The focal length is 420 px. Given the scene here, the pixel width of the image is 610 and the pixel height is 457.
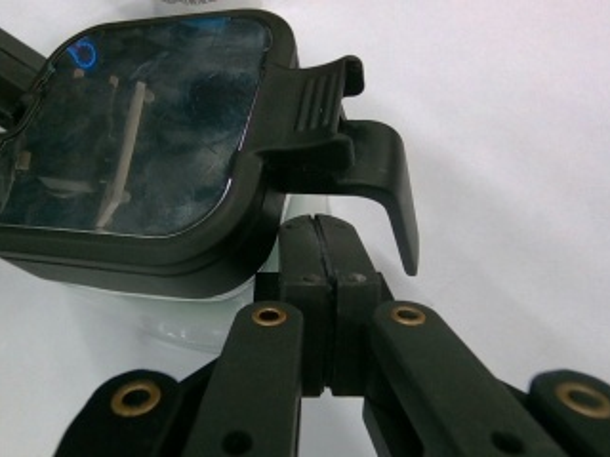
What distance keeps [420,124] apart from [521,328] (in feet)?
0.312

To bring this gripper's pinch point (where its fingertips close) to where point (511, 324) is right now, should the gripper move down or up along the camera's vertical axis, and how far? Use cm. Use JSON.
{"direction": "down", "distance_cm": 2.5}

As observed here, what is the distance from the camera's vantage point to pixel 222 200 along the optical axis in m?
0.094

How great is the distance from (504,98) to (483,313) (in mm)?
101

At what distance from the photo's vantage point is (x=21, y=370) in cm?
16.0

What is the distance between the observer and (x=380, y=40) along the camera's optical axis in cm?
22.1

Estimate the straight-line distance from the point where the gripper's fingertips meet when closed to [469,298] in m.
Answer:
0.068

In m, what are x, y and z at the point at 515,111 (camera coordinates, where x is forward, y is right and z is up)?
(0.184, 0.091, 0.051)

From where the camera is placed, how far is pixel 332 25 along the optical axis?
0.768 ft

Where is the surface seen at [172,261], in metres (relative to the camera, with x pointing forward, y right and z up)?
(0.090, -0.029, -0.007)

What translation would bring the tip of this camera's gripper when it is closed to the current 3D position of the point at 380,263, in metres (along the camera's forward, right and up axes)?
(0.046, 0.027, -0.007)

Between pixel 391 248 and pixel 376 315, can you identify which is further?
pixel 391 248

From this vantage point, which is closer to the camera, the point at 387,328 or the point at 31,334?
the point at 387,328

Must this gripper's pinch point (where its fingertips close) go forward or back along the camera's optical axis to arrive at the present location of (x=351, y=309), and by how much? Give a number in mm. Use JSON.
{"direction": "back", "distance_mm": 36}

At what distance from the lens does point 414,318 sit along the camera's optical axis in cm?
7.2

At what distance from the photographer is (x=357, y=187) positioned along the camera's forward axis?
3.28 inches

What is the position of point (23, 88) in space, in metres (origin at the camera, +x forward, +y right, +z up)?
(0.122, -0.087, 0.044)

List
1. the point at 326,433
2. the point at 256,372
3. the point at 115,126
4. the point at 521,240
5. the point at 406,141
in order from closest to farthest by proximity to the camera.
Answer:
the point at 256,372 < the point at 115,126 < the point at 326,433 < the point at 521,240 < the point at 406,141

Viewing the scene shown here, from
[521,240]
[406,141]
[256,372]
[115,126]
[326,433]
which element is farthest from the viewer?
[406,141]

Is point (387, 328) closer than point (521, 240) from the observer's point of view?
Yes

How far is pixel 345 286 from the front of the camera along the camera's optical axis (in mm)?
76

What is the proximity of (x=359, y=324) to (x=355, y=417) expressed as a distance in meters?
0.072

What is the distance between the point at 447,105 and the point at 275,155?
129 mm

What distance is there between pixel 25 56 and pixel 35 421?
13.2 centimetres

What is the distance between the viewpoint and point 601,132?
17.2 centimetres

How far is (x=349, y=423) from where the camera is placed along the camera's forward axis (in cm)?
13.4
